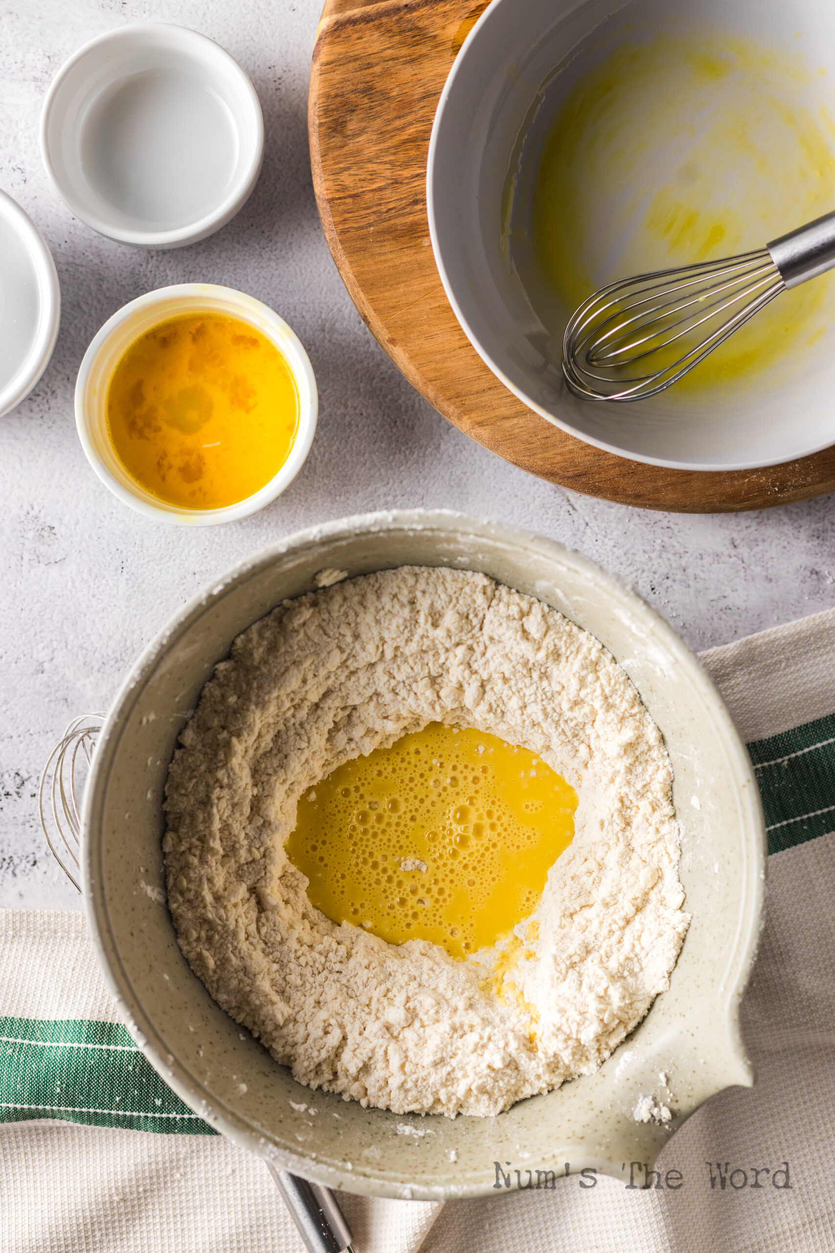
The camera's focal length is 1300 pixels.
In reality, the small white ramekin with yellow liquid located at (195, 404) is 90 mm wide.
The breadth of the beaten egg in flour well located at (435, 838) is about 105 mm.
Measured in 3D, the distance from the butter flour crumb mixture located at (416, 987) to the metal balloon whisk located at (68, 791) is 156 mm.
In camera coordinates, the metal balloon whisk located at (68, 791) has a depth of 503 mm.
